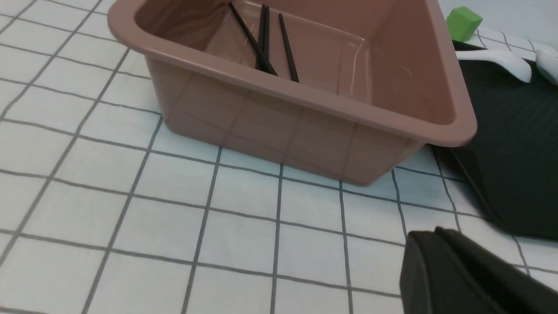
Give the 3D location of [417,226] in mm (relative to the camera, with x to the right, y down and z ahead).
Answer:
(101, 48, 293)

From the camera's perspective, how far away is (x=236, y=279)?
22.5 cm

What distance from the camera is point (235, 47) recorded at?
15.38 inches

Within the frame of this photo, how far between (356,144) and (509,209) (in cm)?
16.1

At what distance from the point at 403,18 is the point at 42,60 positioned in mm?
331

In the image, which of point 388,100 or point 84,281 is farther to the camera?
point 388,100

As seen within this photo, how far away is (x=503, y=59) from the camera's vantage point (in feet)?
1.63

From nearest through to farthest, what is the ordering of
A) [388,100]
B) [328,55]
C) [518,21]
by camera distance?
[388,100] → [328,55] → [518,21]

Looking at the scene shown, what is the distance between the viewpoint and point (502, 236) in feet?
1.02

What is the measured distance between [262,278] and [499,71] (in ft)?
1.47

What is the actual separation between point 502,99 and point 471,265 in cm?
43.2

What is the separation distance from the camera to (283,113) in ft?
0.80

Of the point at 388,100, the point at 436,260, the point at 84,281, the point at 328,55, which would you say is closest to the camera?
the point at 436,260

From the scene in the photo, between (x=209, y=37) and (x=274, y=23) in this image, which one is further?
(x=274, y=23)

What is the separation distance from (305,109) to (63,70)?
198 millimetres

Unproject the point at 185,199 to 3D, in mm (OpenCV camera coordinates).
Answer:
(-61, 24, 253)

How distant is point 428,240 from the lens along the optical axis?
10.7cm

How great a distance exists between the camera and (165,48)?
0.702ft

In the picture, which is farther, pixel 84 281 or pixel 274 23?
pixel 274 23

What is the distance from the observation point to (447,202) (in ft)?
1.05

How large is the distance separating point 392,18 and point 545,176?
0.724 feet

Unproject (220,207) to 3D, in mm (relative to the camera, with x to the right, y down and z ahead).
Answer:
(-39, 30, 256)

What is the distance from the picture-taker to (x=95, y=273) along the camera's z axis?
207 millimetres
